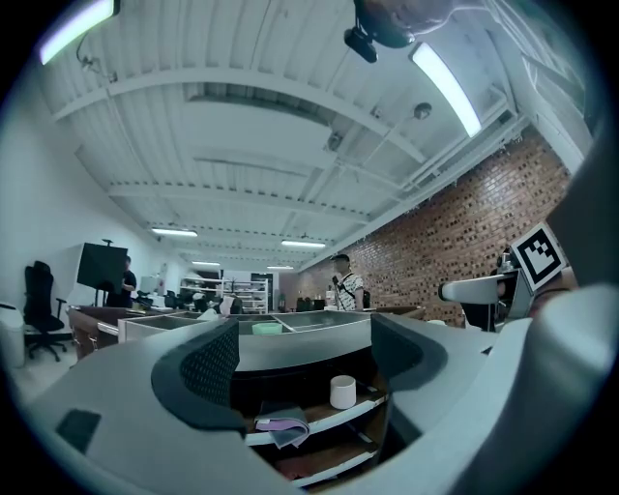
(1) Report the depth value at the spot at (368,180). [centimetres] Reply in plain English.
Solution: About 217 cm from the camera.
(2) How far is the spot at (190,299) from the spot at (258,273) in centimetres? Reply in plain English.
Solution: Roughly 334 cm in a straight line.
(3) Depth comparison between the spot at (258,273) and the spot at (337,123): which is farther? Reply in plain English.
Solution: Looks like the spot at (258,273).
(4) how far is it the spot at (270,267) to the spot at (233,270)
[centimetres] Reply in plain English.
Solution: The distance is about 130 cm.
